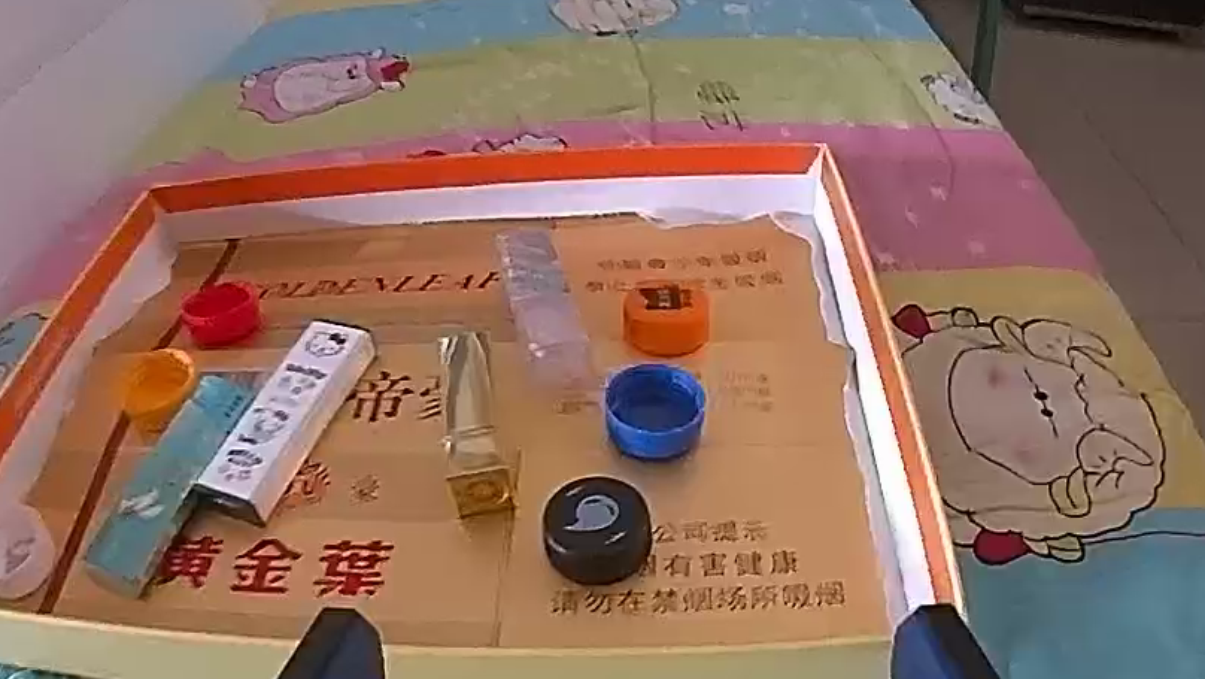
What's the minimum gripper opening that fits around the black round cap @ (598, 526)? Use m. Digits only. Answer: 0.029
